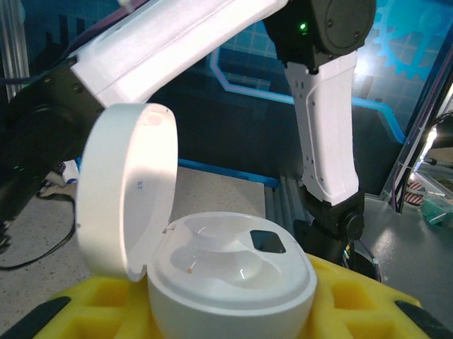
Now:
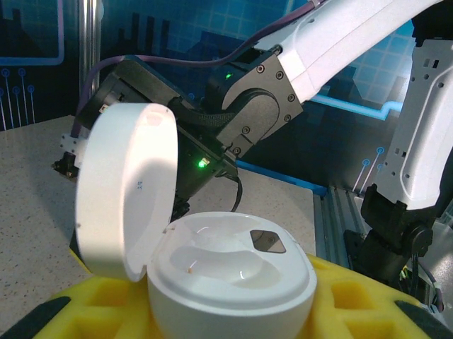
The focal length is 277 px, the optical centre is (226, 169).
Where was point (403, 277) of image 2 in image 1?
[347, 258]
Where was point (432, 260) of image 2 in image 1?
[371, 239]
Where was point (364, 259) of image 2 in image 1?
[311, 247]
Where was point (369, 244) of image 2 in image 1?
[314, 233]
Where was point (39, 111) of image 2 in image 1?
out of view
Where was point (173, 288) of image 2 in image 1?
on the gripper
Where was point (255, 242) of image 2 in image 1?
on the gripper
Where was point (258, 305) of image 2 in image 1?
on the gripper
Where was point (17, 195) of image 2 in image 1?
out of view
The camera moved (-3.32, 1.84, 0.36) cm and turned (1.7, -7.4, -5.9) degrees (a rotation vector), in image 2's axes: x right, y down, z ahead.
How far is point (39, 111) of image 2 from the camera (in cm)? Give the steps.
In image 1: out of view, so can't triangulate
Depth by eye ≈ 68.6 cm
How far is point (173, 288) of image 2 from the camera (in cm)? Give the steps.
In image 1: it moves with the camera, so can't triangulate
Depth by eye ≈ 5.6 cm
